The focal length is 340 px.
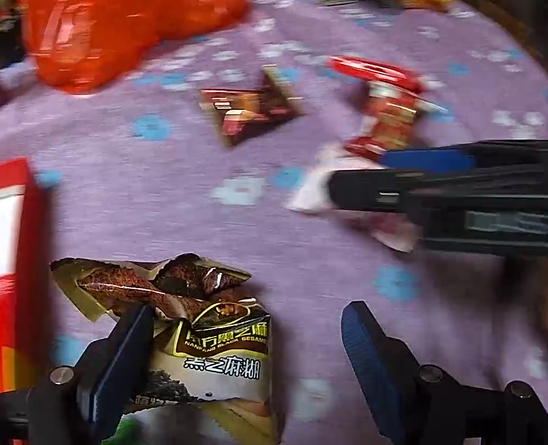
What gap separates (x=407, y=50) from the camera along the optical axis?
327mm

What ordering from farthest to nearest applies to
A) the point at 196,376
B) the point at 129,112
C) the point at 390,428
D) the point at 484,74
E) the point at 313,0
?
the point at 313,0, the point at 484,74, the point at 129,112, the point at 196,376, the point at 390,428

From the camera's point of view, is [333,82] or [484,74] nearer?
[333,82]

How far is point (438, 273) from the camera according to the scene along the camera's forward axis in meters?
0.170

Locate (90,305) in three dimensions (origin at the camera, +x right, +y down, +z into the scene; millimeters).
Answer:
(-74, 34, 120)

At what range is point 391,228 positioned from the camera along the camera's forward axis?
0.535ft

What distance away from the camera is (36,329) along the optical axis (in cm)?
13.2

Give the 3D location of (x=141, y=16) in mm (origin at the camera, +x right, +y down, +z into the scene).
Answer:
(-120, -193, 254)

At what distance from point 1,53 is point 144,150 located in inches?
12.24

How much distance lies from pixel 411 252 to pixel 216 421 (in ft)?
0.431

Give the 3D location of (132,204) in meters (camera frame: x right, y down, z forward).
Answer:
(-0.082, -0.010, 0.183)

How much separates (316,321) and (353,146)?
0.104m

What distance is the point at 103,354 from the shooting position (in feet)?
0.259

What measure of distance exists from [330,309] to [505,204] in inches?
3.87

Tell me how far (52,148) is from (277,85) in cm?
17.6

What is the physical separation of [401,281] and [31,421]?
16.6cm

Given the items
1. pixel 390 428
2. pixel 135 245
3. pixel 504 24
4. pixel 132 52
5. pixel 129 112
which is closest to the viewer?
pixel 390 428

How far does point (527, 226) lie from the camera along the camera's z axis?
0.073 metres

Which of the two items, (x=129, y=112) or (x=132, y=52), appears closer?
(x=129, y=112)

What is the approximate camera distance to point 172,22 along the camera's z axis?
0.940ft

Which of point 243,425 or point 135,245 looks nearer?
point 243,425

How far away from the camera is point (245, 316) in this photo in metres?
0.122

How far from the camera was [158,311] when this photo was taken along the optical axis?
0.118 meters
